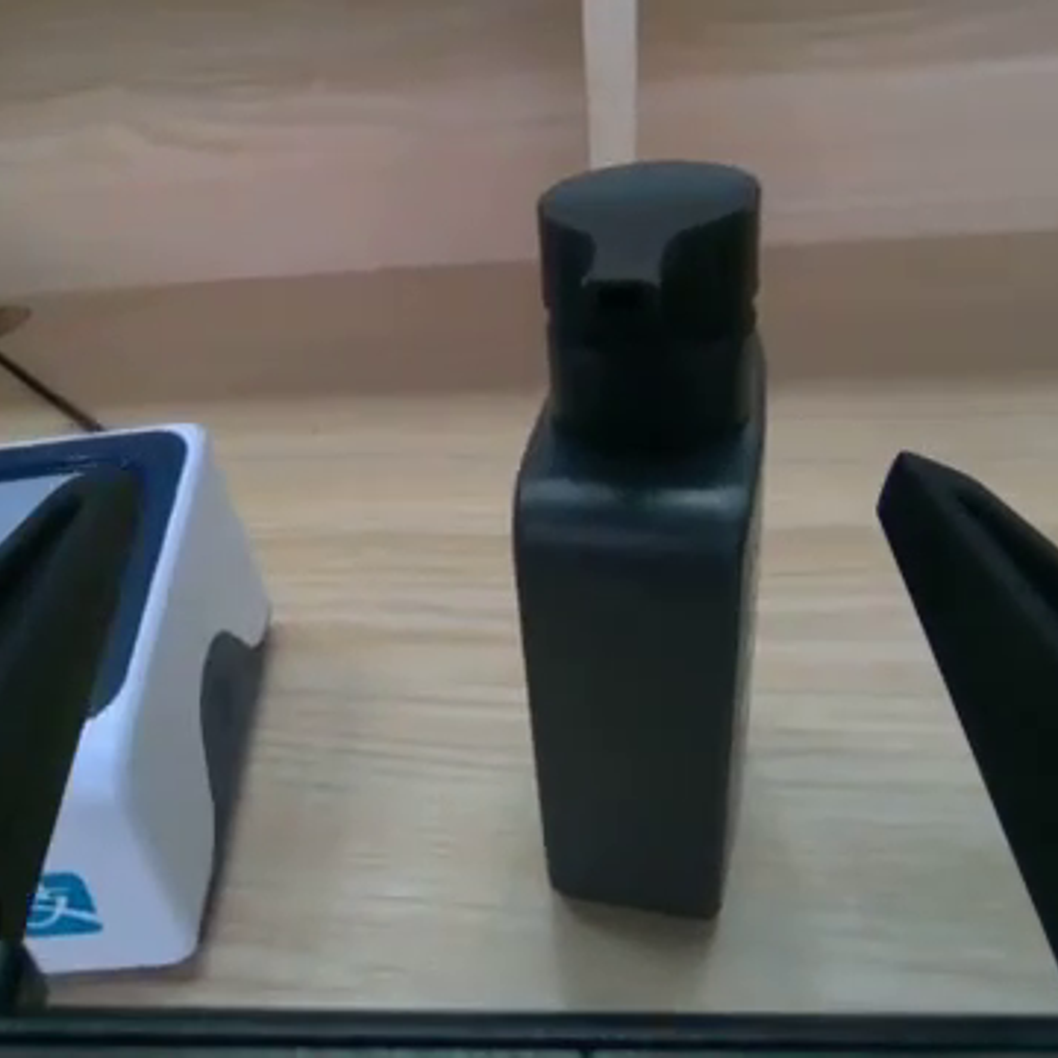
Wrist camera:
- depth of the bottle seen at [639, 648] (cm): 14
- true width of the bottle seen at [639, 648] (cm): 3
